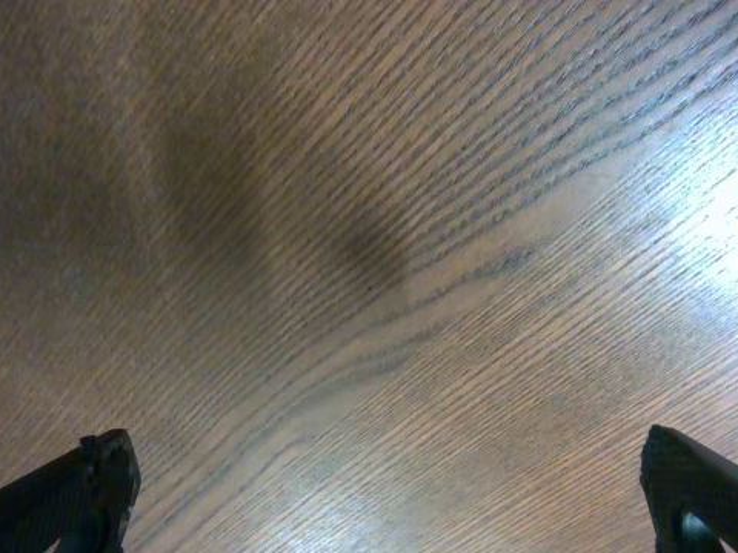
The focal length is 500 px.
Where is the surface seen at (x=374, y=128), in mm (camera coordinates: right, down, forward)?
(2, -40, 133)

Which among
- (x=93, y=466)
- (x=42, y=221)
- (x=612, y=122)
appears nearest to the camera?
(x=93, y=466)

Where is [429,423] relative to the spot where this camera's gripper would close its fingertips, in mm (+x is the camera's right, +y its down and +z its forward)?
(20, 16, 76)

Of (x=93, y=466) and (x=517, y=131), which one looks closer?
(x=93, y=466)

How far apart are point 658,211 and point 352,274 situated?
3.50 inches

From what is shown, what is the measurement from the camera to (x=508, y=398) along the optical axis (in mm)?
165

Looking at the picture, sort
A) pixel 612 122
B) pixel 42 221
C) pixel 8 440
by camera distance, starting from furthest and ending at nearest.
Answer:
pixel 8 440 > pixel 42 221 > pixel 612 122

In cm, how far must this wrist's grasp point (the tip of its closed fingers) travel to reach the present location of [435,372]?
7.1

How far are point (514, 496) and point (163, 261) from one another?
14.8 centimetres

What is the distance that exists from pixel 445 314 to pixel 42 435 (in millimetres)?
153

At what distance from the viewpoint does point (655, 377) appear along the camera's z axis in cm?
15.9

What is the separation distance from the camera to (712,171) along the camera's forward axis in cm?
13.2

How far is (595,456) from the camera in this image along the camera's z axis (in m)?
0.173

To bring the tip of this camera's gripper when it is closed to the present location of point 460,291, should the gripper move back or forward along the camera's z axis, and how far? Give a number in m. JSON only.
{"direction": "forward", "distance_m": 0.056}

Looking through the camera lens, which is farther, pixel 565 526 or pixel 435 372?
pixel 565 526

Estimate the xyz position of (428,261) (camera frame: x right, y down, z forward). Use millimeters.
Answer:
(18, -4, 147)

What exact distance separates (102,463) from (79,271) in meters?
0.090

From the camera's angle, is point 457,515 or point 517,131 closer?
point 517,131

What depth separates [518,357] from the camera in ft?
0.522

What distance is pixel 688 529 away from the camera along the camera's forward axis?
0.267ft

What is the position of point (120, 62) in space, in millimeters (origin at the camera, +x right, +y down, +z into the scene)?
(-65, -56, 130)

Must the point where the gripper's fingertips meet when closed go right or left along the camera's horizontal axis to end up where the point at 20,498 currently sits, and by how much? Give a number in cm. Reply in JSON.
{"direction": "left", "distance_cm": 4.9}

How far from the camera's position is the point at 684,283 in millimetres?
146

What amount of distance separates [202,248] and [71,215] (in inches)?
1.54

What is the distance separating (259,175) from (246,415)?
85 mm

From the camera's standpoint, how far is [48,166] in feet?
0.466

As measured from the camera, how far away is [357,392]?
168 mm
